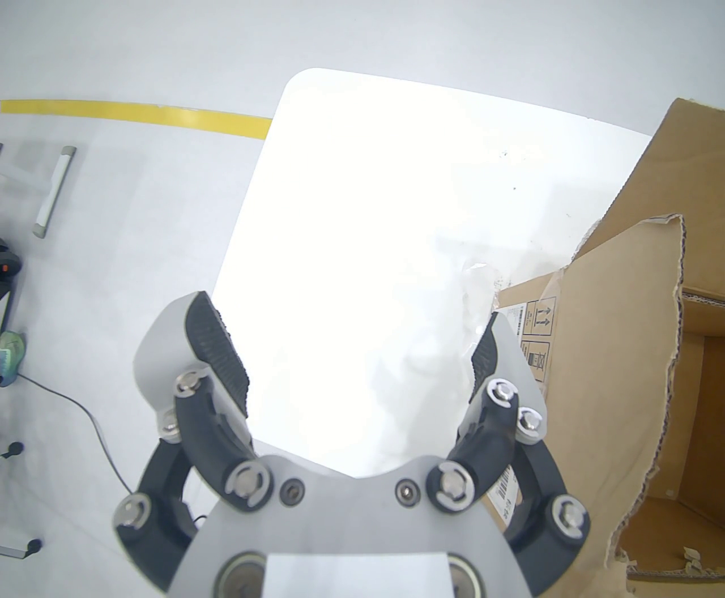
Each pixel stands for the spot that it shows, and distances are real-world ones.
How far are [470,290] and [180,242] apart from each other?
1188mm

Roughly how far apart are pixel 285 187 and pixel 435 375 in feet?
1.185

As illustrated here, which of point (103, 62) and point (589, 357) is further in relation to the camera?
point (103, 62)

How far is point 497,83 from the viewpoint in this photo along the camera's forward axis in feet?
3.375

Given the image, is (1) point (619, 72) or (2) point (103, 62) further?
(2) point (103, 62)

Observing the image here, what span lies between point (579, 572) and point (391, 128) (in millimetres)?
511

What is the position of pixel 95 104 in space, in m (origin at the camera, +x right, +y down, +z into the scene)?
(-1.325, -1.018, 1.257)

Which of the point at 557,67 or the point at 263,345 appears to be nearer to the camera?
the point at 263,345

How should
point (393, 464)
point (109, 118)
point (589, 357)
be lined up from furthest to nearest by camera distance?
point (109, 118) > point (393, 464) > point (589, 357)

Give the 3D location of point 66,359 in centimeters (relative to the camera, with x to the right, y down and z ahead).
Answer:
(-128.7, 25.7, 113.0)

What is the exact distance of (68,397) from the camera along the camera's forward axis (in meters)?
1.108

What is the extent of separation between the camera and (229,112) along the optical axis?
1.156 m

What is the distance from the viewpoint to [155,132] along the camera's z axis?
119.1 centimetres

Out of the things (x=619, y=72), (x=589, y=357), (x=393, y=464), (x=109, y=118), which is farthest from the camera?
(x=109, y=118)

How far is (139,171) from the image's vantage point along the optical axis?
118.0 centimetres

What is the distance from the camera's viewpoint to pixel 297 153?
1.405ft

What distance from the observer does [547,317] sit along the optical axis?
227 mm

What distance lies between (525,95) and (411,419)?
4.324ft

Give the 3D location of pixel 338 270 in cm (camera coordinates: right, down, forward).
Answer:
(-2.0, -4.7, 40.1)

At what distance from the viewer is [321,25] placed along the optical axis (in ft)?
3.757

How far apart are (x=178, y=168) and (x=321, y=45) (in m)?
0.836

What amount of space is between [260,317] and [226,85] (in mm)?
1336

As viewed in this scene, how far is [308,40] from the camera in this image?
3.758ft
